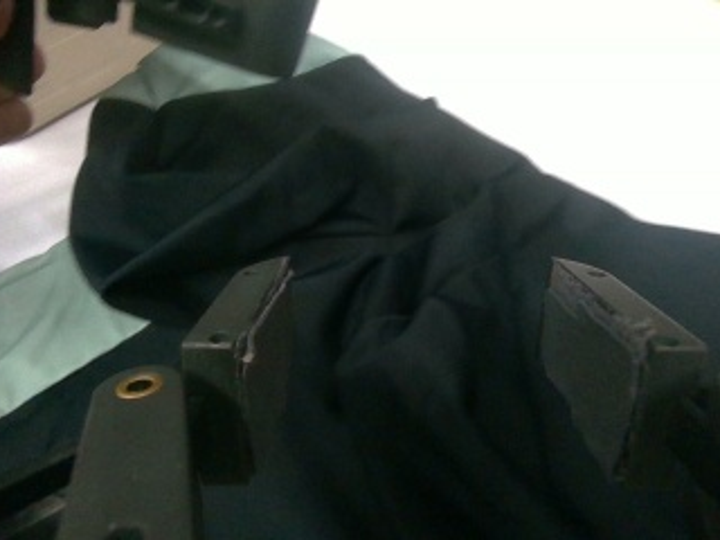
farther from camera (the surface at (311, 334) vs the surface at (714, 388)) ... surface at (311, 334)
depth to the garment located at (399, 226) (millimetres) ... 193
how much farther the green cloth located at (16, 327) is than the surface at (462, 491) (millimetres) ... 65
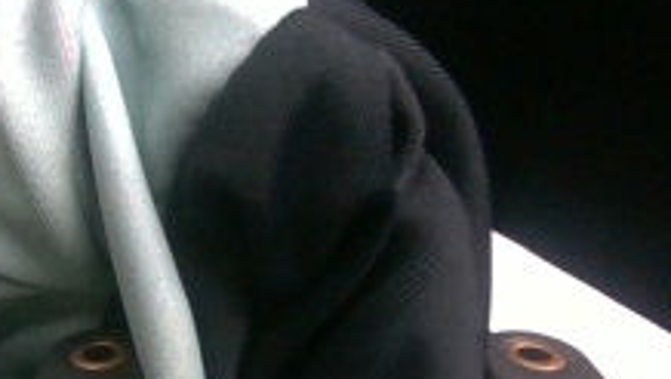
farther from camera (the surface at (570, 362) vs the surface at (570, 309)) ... surface at (570, 309)
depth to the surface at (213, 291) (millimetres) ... 68
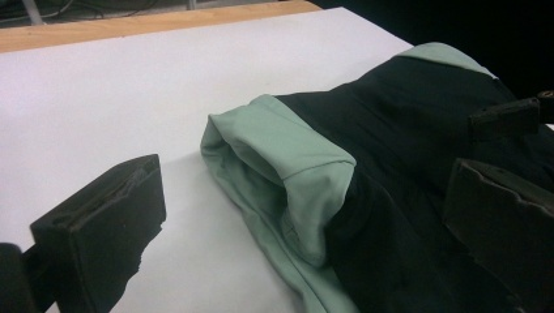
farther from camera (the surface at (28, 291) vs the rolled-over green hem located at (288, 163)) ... rolled-over green hem located at (288, 163)
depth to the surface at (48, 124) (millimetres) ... 219
